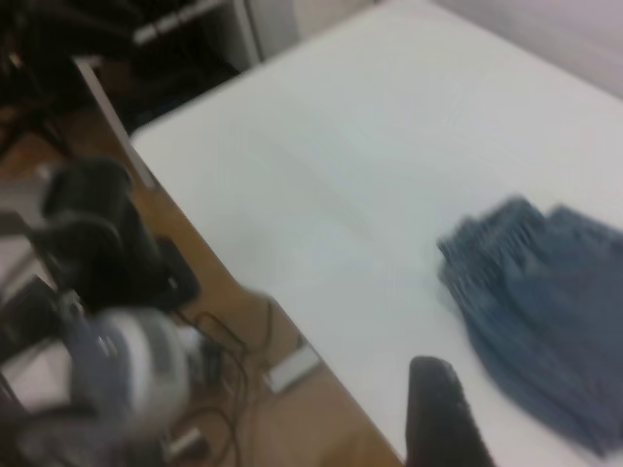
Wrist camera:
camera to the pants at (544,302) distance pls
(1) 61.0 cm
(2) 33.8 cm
(1) 61.0 cm
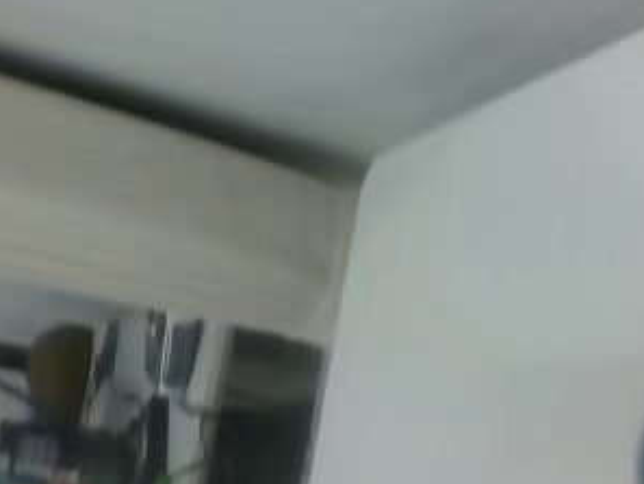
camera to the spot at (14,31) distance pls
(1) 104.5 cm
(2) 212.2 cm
(1) 104.5 cm
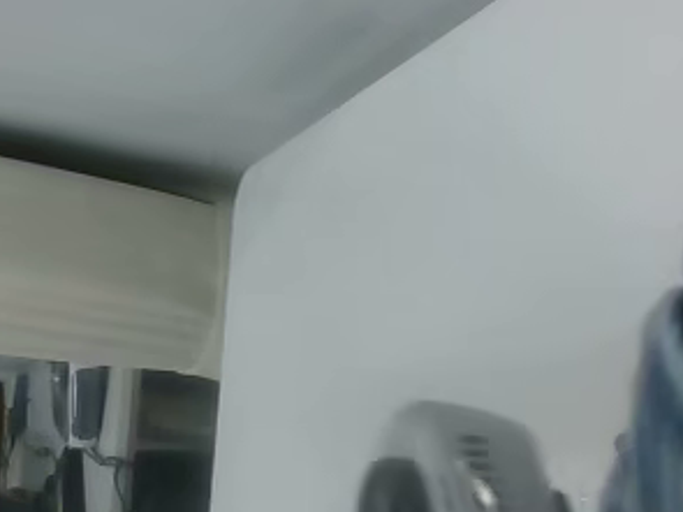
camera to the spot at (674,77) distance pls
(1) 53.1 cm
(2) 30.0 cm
(1) 53.1 cm
